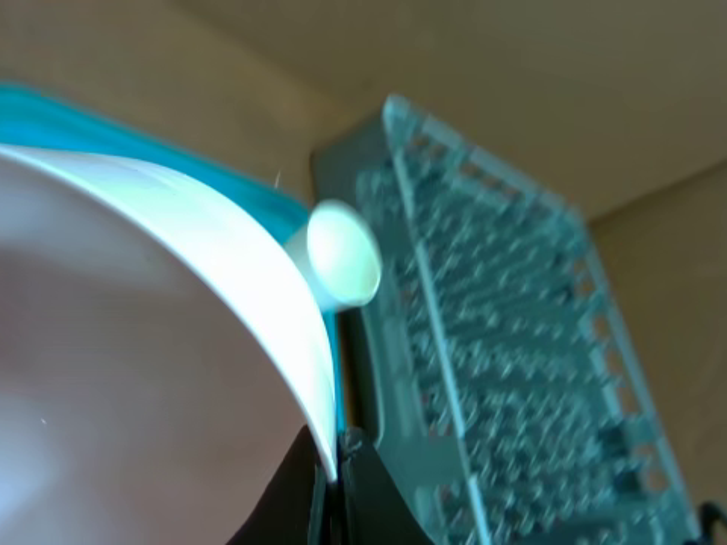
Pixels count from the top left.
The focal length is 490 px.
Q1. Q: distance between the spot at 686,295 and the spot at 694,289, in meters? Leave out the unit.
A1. 0.017

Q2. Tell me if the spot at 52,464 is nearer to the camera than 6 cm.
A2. no

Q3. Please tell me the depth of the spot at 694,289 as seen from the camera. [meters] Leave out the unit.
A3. 0.958

